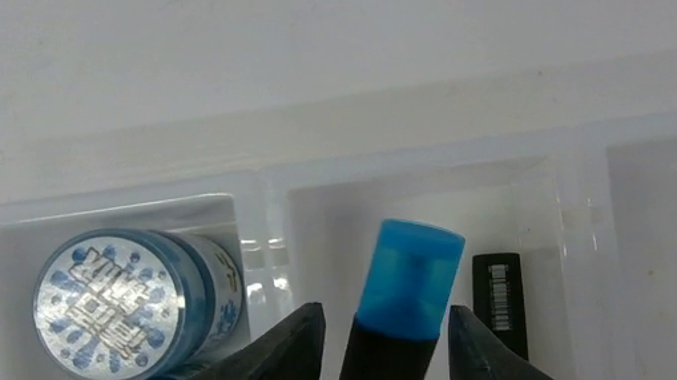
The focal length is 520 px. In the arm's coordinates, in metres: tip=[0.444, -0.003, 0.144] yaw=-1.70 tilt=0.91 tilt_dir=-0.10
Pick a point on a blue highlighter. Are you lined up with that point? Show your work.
Blue highlighter: at (414, 270)
Spot straight below the gripper: (403, 295)
Error right in the picture ~ 0.009 m
Error up in the picture ~ 0.013 m
Picture right, in the arm's axes = (cos(yaw), sin(yaw)) = (cos(-1.70), sin(-1.70)) = (-0.129, -0.992)
Picture up, in the arm's axes = (-sin(yaw), cos(yaw)) = (0.992, -0.129)
Move = error right * picture right + error up * picture up = 0.009 * (-0.129, -0.992) + 0.013 * (0.992, -0.129) = (0.012, -0.011) m
New position = tip + move = (0.444, -0.003) + (0.012, -0.011) = (0.456, -0.014) m
Length of the move = sqrt(0.012**2 + (-0.011)**2) = 0.016 m
Lined up (within 0.02 m)? 0.016 < 0.02, so yes
